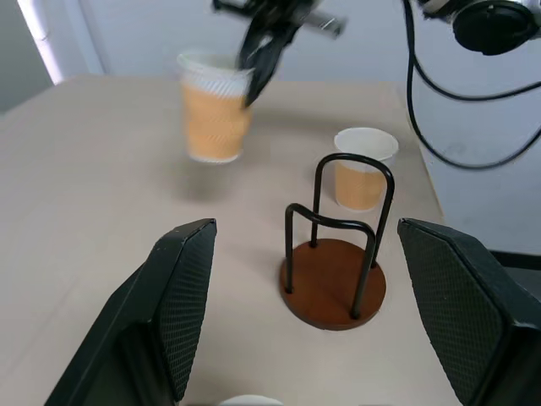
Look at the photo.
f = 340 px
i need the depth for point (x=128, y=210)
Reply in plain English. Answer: The depth of point (x=128, y=210) is 42.8 cm.
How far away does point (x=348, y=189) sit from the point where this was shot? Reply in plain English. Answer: Point (x=348, y=189) lies at roughly 39.0 cm from the camera.
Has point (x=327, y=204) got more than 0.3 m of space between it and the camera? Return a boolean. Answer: true
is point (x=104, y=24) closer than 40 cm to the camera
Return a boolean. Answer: false
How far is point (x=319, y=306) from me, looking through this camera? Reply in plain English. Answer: The distance between the lens and point (x=319, y=306) is 30.6 cm.
